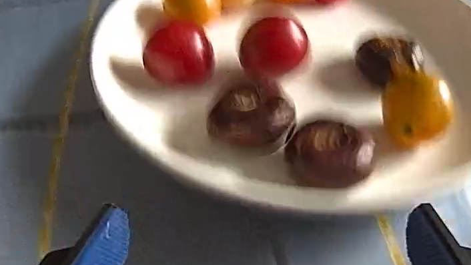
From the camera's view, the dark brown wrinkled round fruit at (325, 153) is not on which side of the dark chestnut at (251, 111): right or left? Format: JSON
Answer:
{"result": "left"}
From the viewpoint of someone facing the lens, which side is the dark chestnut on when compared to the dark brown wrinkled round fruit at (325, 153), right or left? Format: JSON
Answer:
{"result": "right"}
